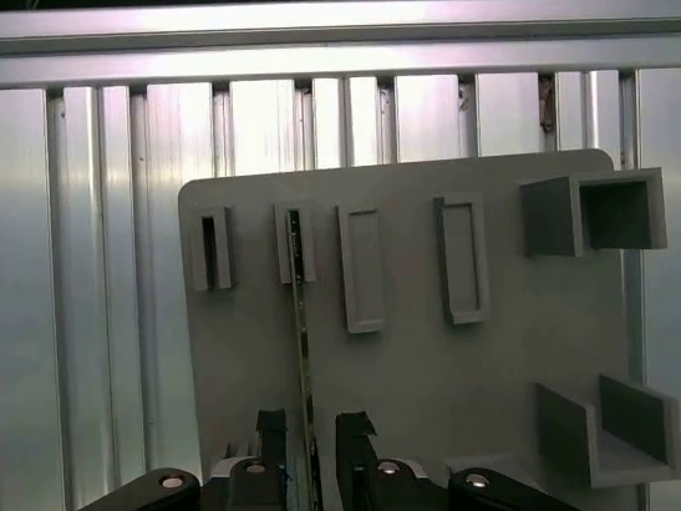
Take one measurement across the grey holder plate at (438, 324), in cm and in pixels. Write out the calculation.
Real size ≈ 20.5 cm
Edge pixels: (195, 371), (625, 339)
Size in pixels = √((625 − 195)² + (371 − 339)²) = 431 px
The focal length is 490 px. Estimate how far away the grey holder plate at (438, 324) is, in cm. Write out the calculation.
Distance from the camera = focal length × real size ÷ size in pixels = 490 × 20.5 ÷ 431 = 23.3 cm
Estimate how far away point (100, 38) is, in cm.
23.4
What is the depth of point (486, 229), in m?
0.231
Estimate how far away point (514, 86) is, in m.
0.238
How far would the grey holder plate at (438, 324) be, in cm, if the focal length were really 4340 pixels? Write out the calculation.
Distance from the camera = focal length × real size ÷ size in pixels = 4340 × 20.5 ÷ 431 = 206.4 cm
